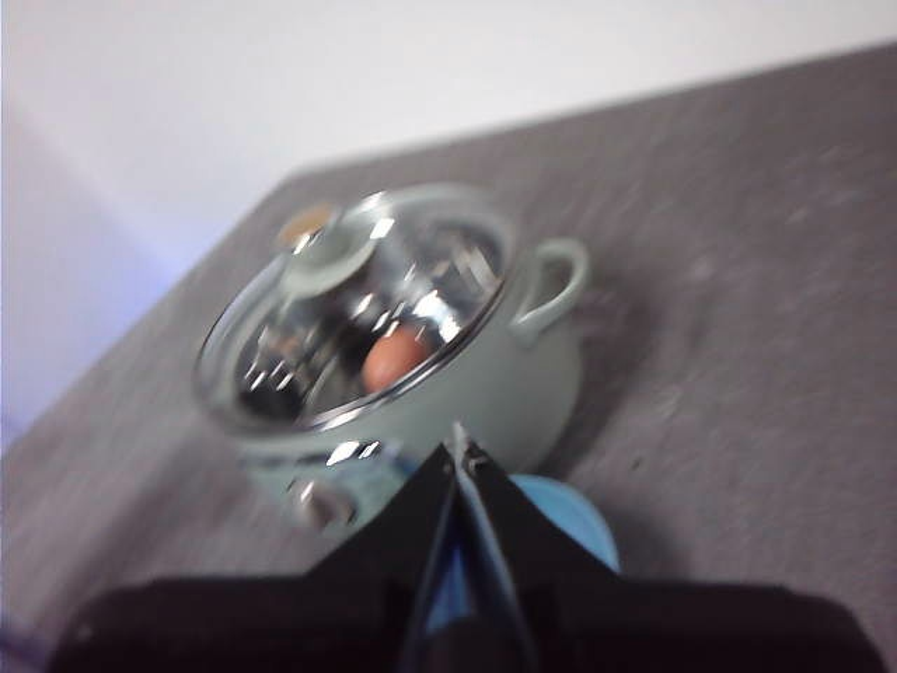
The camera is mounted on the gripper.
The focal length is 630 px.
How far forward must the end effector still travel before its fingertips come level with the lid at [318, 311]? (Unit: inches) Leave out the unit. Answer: 13.6
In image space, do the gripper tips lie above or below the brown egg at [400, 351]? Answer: Below.
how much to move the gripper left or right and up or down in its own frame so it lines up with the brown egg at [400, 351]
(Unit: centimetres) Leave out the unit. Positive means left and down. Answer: [+4.1, +9.7]
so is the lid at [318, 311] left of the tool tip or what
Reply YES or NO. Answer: YES.
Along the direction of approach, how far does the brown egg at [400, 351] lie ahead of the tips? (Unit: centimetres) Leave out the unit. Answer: 29.1
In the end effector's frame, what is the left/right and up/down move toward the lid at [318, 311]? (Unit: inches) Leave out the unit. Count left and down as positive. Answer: [+4.2, +3.4]
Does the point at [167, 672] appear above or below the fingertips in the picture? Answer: Below.
